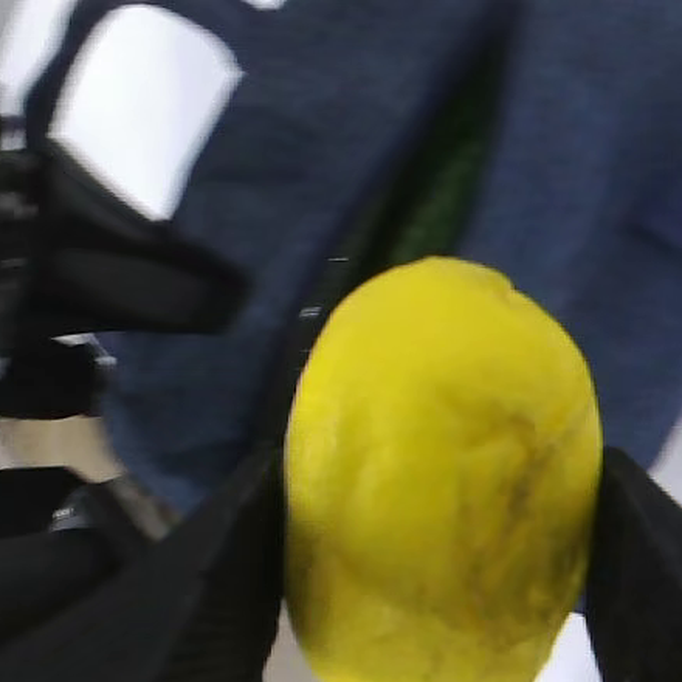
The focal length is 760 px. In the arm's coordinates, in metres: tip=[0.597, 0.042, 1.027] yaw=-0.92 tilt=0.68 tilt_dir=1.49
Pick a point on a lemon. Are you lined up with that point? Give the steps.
Lemon: pixel (439, 529)
Where the gripper would land if it went straight down: (431, 503)
Error right in the image ≈ 0.012 m
Error up in the image ≈ 0.001 m
Image right, in the arm's axes = (cos(yaw), sin(yaw)) = (cos(-0.92), sin(-0.92)) = (0.606, -0.796)
Image up, in the arm's axes = (-sin(yaw), cos(yaw)) = (0.796, 0.606)
Move = error right * image right + error up * image up = 0.012 * (0.606, -0.796) + 0.001 * (0.796, 0.606) = (0.008, -0.009) m
Goal = tip + move = (0.597, 0.042) + (0.008, -0.009) = (0.605, 0.033) m
Distance to move = sqrt(0.008^2 + (-0.009)^2) = 0.012 m
Lined up (within 0.02 m)? 0.012 < 0.02, so yes
